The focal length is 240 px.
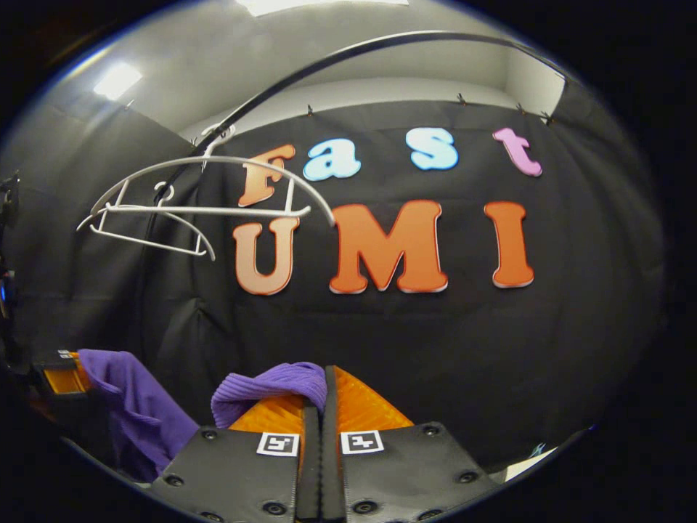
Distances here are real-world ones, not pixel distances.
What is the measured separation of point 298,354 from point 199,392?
1.751 ft

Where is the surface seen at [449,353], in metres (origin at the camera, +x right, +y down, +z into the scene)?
(0.335, 0.328, 0.652)

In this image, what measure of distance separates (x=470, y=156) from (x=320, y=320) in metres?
0.90

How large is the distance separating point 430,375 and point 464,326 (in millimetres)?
207

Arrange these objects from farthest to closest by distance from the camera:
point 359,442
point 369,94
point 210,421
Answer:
point 369,94, point 210,421, point 359,442

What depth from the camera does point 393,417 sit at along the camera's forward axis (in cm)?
8.0

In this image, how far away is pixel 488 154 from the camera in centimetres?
70.9

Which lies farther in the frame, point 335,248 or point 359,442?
point 335,248

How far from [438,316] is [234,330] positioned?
2.675ft

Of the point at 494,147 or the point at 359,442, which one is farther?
the point at 494,147

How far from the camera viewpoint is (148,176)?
2.316 ft

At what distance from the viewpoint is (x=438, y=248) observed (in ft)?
2.34

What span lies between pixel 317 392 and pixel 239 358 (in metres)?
0.95

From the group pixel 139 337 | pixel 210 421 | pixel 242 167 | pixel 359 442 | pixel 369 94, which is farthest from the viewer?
pixel 369 94

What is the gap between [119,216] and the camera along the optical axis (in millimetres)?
567

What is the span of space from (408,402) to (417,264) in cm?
52.5

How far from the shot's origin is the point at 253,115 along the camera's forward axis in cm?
167.8

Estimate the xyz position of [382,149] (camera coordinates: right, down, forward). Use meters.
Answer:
(0.152, -0.504, 0.833)

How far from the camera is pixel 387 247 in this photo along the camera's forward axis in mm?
750

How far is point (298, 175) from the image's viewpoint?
2.982 ft

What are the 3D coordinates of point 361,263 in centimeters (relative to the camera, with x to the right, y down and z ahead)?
(4.3, 0.7, 76.7)

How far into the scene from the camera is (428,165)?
767mm
